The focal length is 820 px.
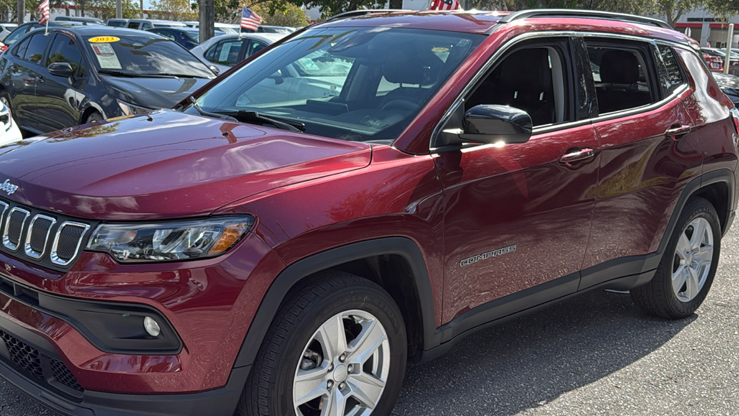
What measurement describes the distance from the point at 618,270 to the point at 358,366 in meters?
1.90

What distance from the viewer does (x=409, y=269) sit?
130 inches

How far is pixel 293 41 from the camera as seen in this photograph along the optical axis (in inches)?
179

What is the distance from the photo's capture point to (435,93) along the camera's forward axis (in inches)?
141

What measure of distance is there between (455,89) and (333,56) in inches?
34.2

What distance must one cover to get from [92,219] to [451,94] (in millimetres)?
1634

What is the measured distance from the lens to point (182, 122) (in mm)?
3716

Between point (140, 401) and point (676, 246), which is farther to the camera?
point (676, 246)

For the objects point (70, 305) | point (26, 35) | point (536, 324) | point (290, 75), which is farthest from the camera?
point (26, 35)

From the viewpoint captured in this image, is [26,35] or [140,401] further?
[26,35]

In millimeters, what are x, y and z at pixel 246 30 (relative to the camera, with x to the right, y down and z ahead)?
(-2752, -3973, 18268)

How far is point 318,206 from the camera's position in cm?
293

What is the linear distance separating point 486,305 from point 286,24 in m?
58.8

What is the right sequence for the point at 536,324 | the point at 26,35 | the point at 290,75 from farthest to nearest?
the point at 26,35, the point at 536,324, the point at 290,75

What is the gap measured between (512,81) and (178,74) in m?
5.93

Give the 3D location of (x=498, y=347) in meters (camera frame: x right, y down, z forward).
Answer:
(0.71, 0.77, 4.57)

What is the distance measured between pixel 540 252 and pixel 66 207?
7.20 ft

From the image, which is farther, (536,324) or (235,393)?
(536,324)

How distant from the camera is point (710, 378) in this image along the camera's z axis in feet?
14.2

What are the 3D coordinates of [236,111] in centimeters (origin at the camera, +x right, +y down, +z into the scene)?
(-64, -47, 394)

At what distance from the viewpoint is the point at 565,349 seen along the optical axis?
461 cm

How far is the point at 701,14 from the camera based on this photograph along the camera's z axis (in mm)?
67597

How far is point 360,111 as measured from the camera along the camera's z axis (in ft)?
12.0
